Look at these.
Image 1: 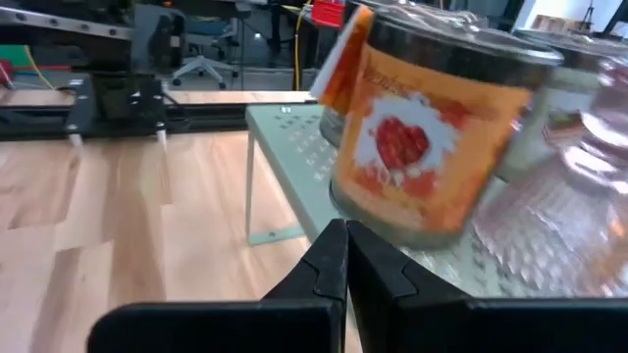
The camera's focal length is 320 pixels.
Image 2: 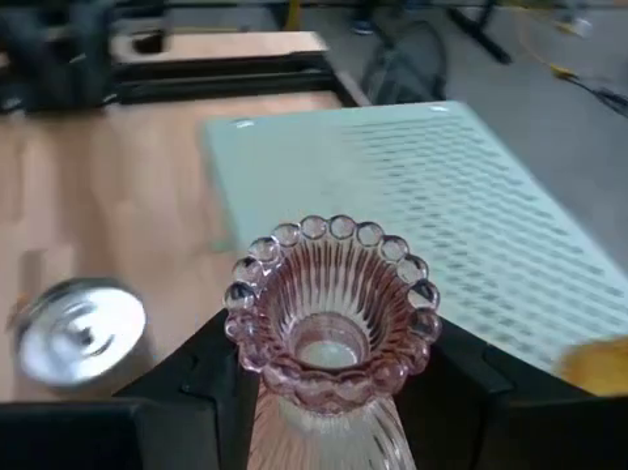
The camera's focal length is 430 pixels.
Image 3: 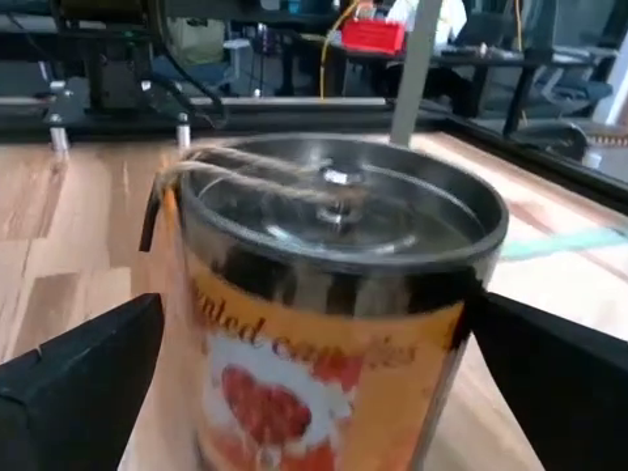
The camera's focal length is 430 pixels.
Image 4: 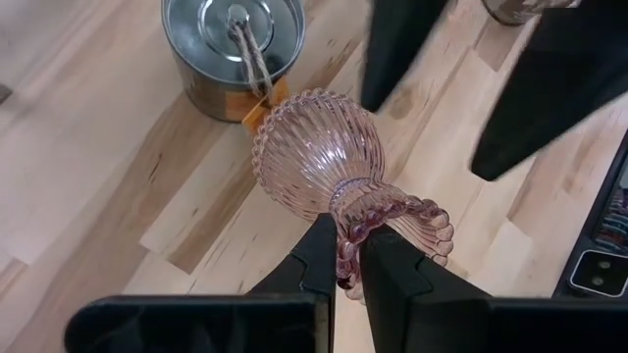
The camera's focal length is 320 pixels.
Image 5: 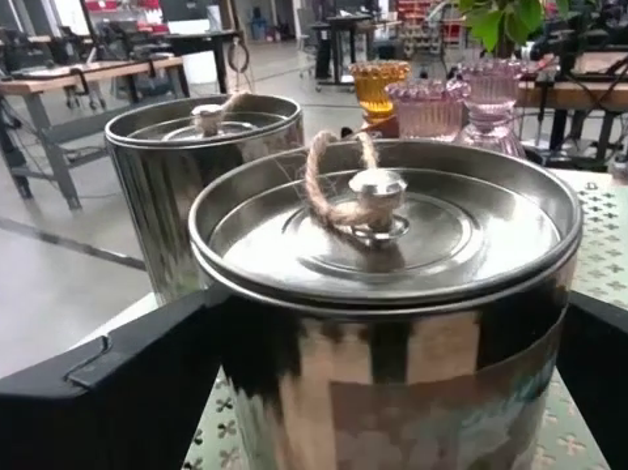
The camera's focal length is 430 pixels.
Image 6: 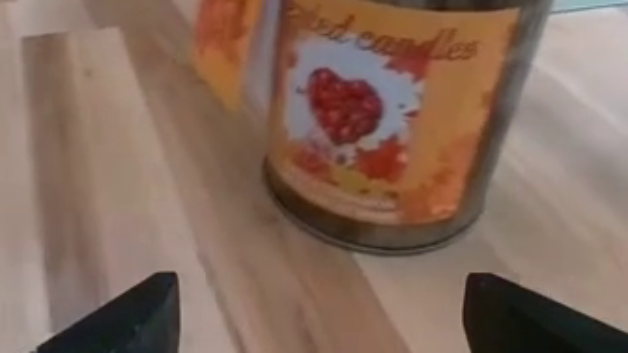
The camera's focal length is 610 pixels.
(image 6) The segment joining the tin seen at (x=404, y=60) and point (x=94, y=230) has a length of 10.5 centimetres.
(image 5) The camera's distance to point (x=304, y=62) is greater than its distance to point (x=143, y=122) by 506.7 centimetres.
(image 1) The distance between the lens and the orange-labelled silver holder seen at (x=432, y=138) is 11.3 centimetres.
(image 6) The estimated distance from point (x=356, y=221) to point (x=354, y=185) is 1.3 centimetres.
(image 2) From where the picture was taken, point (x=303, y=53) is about 66.2 centimetres away.
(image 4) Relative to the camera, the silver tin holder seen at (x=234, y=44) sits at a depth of 15.8 centimetres.
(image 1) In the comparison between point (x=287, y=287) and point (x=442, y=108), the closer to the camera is point (x=287, y=287).
